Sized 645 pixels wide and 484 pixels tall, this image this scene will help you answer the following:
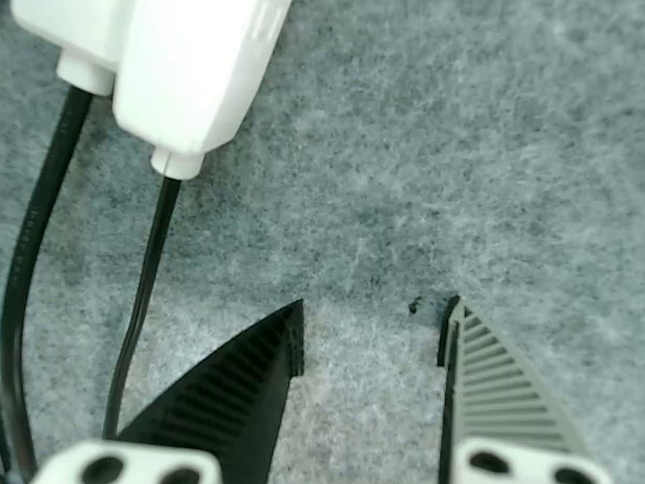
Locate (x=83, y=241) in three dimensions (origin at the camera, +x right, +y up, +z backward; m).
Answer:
(-0.061, 0.000, -0.122)

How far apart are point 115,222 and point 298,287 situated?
0.049m

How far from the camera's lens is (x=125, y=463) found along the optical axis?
0.235 ft

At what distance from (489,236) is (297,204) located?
0.153 ft

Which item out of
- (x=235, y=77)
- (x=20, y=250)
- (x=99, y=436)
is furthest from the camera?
(x=99, y=436)

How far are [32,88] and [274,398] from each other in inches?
3.58

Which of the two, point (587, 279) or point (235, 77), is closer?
point (235, 77)

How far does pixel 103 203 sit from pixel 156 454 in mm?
68

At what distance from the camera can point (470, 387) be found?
93 millimetres

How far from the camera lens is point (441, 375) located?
0.411 ft

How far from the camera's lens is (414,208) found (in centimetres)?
11.4

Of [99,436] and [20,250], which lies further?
[99,436]

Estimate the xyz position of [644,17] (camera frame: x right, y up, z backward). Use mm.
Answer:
(68, 47, -101)

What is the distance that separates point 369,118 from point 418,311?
0.049m

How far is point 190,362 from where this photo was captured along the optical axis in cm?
13.0

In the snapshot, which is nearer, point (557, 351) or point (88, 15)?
point (88, 15)

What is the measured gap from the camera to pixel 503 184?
11.1cm

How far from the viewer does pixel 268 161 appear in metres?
0.113

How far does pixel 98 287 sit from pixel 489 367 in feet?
0.320

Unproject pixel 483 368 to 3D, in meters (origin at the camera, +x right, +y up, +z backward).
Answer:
(0.032, -0.026, -0.097)

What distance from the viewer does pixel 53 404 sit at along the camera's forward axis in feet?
0.450

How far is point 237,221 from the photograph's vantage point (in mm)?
118

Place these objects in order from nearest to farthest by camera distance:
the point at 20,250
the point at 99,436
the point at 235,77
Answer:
1. the point at 235,77
2. the point at 20,250
3. the point at 99,436
